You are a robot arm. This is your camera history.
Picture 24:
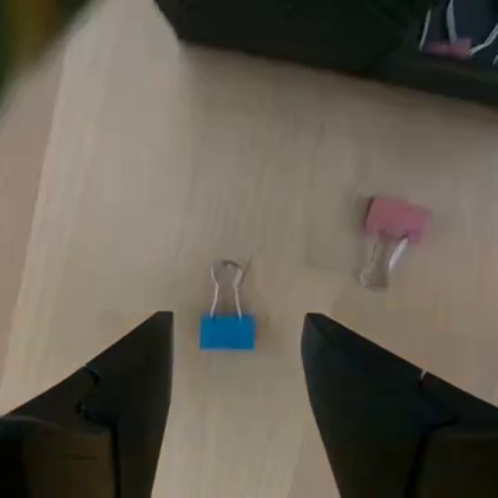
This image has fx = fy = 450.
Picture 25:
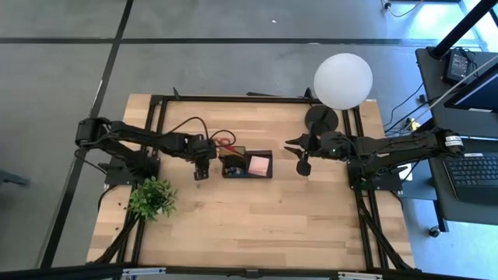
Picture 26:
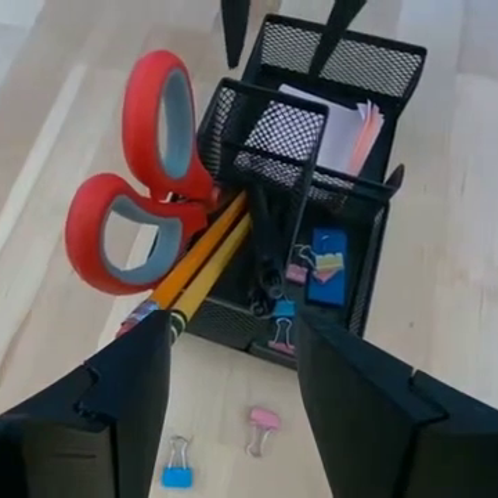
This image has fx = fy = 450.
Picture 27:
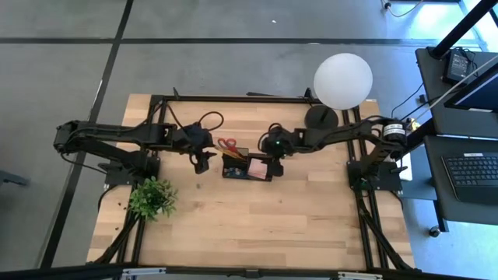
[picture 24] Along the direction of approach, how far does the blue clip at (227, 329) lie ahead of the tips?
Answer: 2.2 centimetres.
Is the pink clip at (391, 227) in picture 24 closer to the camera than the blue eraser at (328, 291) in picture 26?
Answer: Yes.
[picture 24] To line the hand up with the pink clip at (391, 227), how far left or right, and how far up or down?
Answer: 4.8 centimetres to the right, 1.8 centimetres up.
